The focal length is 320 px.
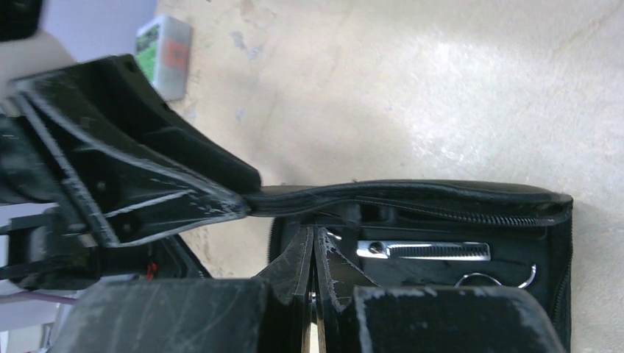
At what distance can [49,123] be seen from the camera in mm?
155

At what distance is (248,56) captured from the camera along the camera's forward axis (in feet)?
1.17

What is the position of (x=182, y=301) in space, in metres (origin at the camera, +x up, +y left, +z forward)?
(-0.012, 0.014, 0.032)

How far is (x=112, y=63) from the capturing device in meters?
0.19

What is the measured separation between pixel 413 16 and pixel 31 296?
1.552 ft

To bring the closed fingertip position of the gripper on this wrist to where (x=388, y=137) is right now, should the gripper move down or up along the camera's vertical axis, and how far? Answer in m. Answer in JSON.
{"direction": "up", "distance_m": 0.058}

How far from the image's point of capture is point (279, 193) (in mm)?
178

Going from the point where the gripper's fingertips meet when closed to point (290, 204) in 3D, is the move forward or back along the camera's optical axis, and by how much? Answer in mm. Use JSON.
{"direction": "forward", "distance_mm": 23}

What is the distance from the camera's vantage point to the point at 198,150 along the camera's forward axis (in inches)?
8.11

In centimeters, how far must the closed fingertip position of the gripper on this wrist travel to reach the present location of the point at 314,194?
2.2

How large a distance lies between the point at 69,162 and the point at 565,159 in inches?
10.13

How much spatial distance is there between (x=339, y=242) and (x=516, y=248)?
0.380ft

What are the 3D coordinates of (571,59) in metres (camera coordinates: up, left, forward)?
(0.065, -0.136, 0.169)

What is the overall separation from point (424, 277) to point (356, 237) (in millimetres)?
54

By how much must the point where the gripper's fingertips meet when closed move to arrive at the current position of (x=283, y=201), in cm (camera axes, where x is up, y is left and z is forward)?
(1.5, 1.7, 2.5)

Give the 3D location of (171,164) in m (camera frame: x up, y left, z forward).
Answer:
(0.009, 0.082, 0.177)

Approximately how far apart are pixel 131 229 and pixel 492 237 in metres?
0.21

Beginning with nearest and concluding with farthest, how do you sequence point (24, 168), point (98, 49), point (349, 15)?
point (24, 168) → point (349, 15) → point (98, 49)

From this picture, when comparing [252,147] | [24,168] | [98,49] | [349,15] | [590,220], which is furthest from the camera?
[98,49]

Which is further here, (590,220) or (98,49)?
(98,49)

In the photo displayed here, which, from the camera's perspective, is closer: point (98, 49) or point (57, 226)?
point (57, 226)

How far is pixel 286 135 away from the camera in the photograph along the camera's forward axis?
12.03 inches

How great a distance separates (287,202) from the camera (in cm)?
17.2

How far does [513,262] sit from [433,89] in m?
0.12

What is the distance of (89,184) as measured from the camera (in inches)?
6.73

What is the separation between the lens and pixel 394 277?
0.21 metres

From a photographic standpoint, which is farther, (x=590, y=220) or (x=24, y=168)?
(x=24, y=168)
